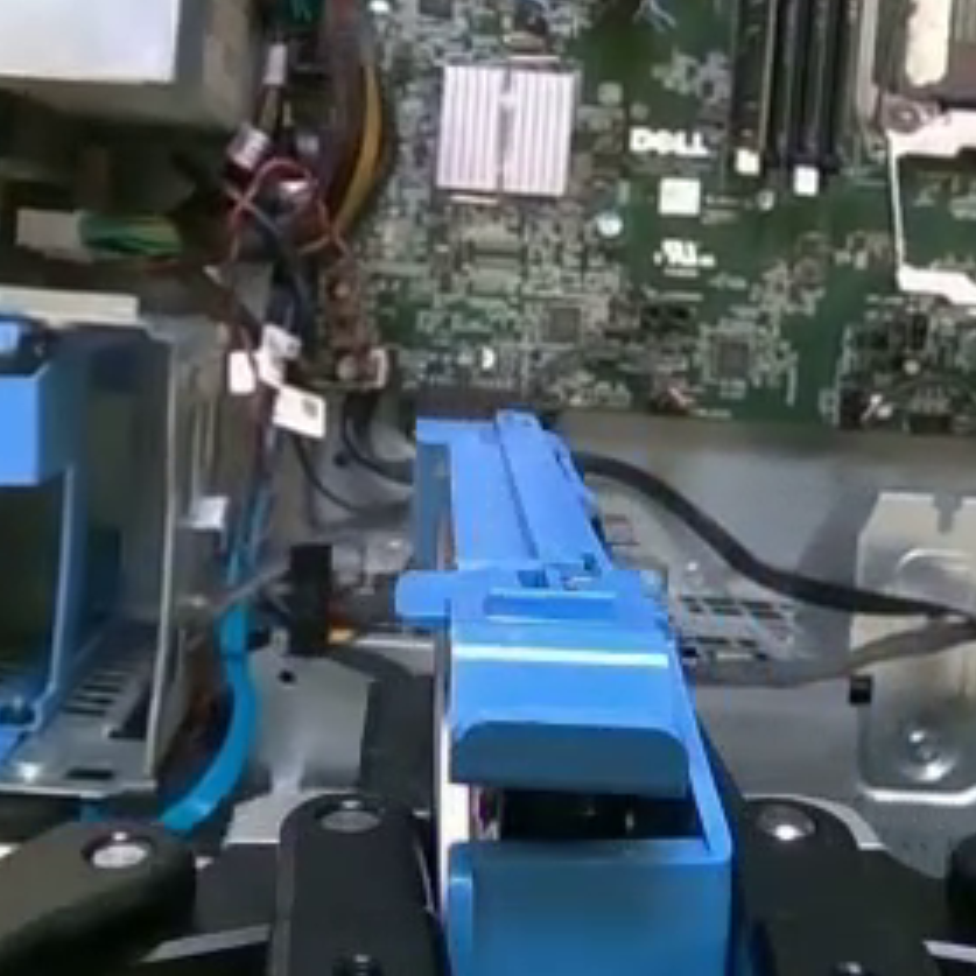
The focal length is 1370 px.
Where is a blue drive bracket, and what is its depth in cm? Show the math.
Pixel: (592, 956)
Endpoints: (446, 773), (699, 734)
Size in pixels = sqrt((699 - 446)^2 + (773 - 734)^2) = 256 px
Real size ≈ 2.0 cm
Depth = focal length * real size / size in pixels = 1370 * 2.0 / 256 = 10.7 cm
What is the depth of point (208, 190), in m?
0.46
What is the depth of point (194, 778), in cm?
33.0
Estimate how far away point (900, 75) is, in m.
0.46
